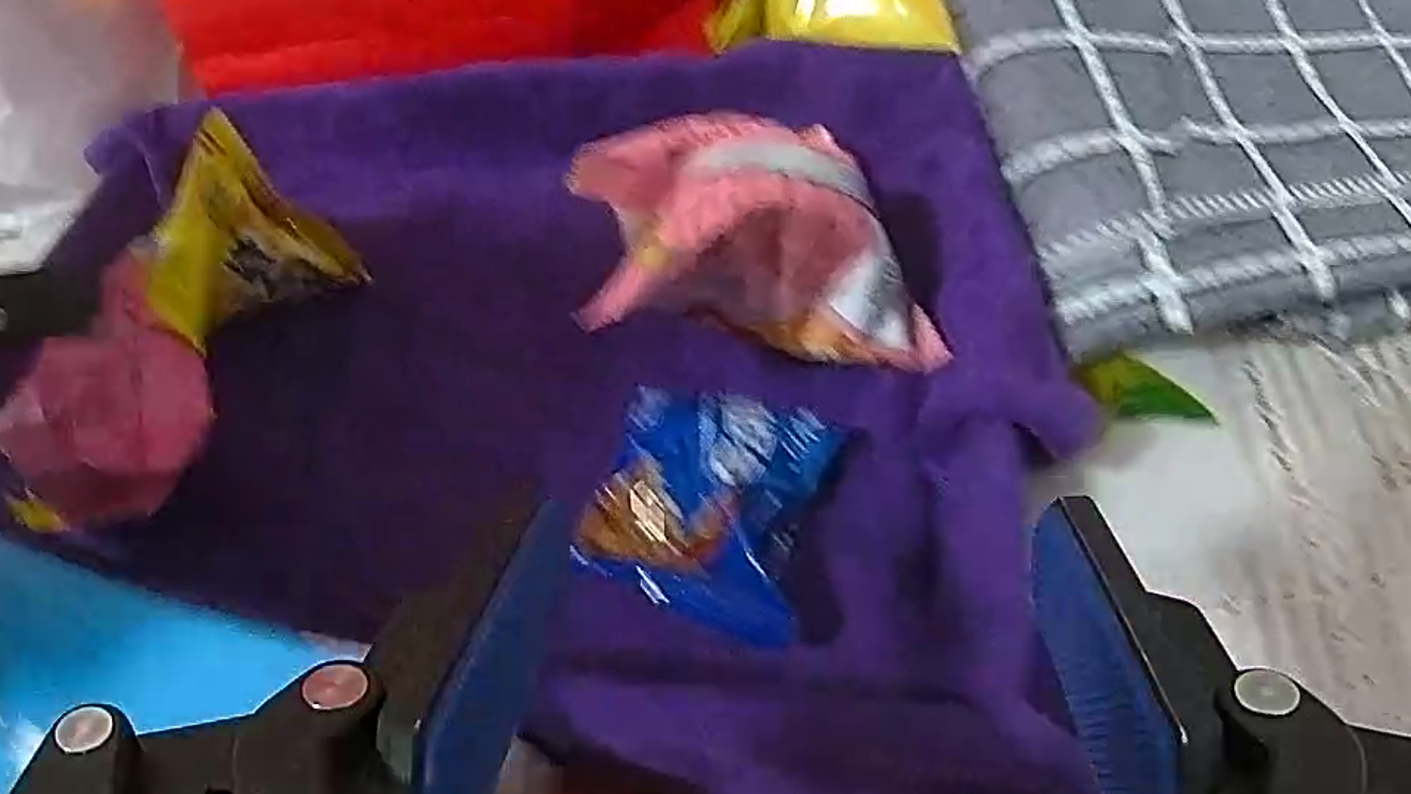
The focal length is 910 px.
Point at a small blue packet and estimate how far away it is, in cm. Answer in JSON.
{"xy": [698, 510], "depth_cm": 18.8}
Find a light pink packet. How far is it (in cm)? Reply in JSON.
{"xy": [751, 232], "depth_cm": 20.0}
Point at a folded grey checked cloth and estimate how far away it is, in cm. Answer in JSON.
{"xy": [1296, 41], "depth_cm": 26.2}
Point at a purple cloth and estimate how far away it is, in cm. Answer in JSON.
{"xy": [485, 190], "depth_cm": 29.8}
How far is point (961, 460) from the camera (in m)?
0.182
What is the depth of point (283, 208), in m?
0.244
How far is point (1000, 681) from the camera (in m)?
0.138
